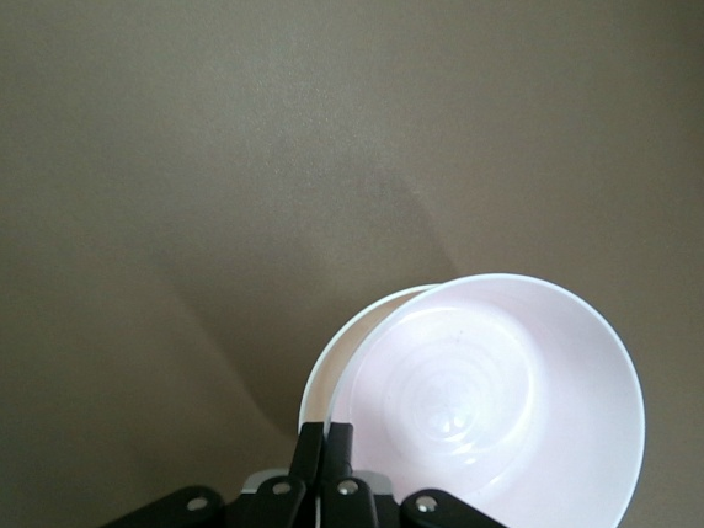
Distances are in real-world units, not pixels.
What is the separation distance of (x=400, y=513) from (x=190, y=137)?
18.3cm

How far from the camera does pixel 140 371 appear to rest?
0.746 feet

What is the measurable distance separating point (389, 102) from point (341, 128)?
0.026 m

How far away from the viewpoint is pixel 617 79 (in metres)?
0.238

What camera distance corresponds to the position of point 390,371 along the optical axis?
20.0 centimetres

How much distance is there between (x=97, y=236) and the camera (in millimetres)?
220

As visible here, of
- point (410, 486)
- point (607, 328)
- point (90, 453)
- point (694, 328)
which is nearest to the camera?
point (607, 328)

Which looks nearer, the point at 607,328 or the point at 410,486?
the point at 607,328

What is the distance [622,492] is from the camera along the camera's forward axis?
0.158 meters

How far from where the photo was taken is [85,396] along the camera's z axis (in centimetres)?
22.6

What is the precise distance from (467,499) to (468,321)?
0.241 feet

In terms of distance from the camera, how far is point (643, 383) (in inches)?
9.95

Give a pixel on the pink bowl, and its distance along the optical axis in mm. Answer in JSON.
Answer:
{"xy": [501, 414], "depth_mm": 200}

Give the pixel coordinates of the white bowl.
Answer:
[351,340]

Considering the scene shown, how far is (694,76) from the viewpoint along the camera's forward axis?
0.241m

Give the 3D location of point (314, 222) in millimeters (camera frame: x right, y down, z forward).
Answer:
(-18, -20, 230)

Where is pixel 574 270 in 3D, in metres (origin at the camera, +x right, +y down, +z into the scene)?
(0.114, 0.003, 0.243)

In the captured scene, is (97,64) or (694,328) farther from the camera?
(694,328)

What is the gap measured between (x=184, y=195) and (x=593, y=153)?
20.3 centimetres
